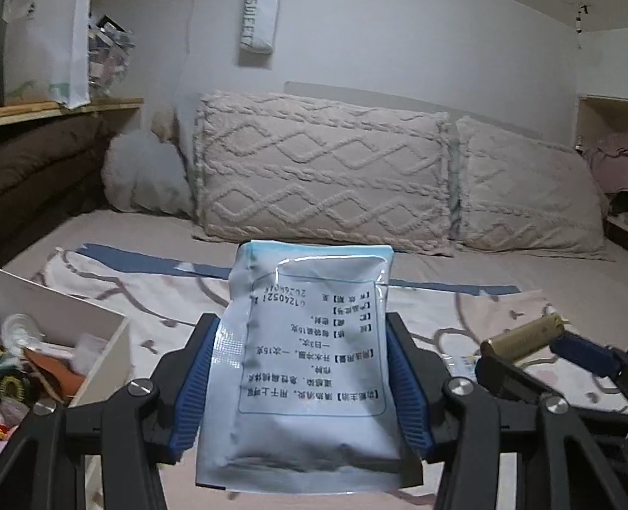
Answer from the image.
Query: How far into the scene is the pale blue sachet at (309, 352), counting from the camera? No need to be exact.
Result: Depth: 4 in.
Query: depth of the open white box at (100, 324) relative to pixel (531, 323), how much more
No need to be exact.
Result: It's 5 in farther away.
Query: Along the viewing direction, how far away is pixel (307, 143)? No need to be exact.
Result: 31 in, roughly.
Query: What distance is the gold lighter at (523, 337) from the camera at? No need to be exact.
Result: Around 7 in.
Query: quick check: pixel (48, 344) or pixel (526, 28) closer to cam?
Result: I'd say pixel (48, 344).
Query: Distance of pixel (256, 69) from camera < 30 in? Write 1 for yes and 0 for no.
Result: 0
